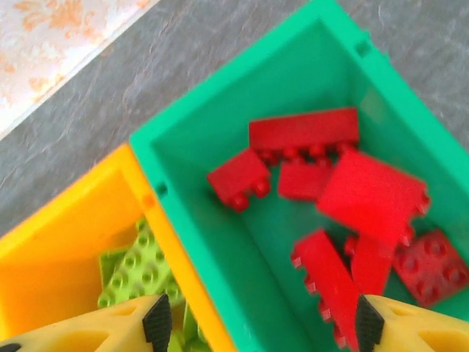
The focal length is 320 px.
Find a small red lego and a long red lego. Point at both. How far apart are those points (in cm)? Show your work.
Small red lego: at (244, 173), depth ≈ 18.8 cm
Long red lego: at (374, 198), depth ≈ 13.8 cm
Offset across the image ≈ 6.1 cm
Depth offset = 18.8 - 13.8 = 5.0 cm
Distance = √(offset across the image² + depth offset²) = √(6.1² + 5.0²) = 7.9 cm
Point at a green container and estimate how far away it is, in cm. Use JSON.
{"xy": [316, 64], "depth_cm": 16.6}
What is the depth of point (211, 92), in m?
0.15
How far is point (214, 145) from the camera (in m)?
0.19
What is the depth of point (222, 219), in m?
0.18
